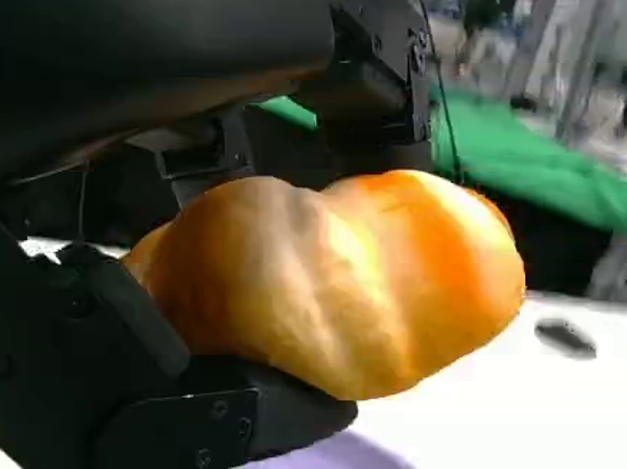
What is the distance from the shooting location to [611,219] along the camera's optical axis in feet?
2.546

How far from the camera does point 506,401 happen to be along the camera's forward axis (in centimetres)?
38.7

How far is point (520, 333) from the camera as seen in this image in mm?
489

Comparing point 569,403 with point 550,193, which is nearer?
point 569,403

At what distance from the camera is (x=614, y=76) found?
1.173 meters

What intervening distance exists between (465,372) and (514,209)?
43.2 cm

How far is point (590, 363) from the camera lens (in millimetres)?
467

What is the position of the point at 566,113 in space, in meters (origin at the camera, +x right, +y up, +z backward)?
(0.581, 0.280, -1.257)

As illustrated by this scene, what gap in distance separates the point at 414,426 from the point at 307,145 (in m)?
0.437

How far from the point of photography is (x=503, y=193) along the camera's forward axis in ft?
2.560

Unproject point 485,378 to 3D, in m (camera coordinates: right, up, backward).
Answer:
(0.126, -0.105, -0.408)

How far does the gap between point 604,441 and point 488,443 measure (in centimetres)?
9.3

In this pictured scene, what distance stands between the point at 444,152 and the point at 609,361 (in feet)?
1.222

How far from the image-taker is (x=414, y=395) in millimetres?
369

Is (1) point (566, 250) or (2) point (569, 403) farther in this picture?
(1) point (566, 250)

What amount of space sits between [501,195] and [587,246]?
0.513 ft

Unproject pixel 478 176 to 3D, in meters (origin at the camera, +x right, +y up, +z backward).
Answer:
(0.230, 0.081, -0.771)

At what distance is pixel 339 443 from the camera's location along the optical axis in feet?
0.934

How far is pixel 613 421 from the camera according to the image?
1.288 feet

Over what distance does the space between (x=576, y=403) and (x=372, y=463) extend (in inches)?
8.10
